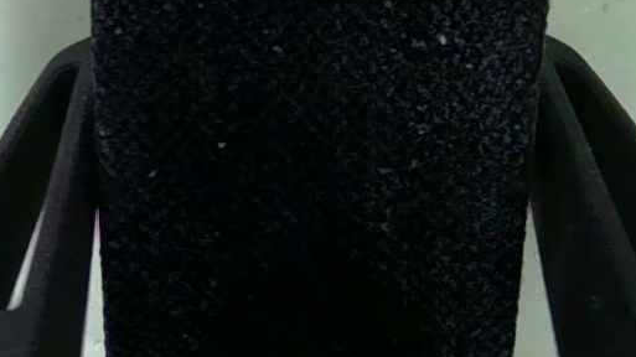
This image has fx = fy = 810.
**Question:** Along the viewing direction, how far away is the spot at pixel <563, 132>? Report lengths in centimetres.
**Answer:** 10.3

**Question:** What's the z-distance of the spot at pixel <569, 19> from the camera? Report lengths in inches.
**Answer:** 4.8

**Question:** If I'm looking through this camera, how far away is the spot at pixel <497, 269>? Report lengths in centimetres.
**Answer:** 10.3

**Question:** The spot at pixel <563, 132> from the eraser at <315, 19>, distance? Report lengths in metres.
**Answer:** 0.035

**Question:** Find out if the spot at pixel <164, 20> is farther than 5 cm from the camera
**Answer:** yes

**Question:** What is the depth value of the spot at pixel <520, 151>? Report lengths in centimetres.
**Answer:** 9.9

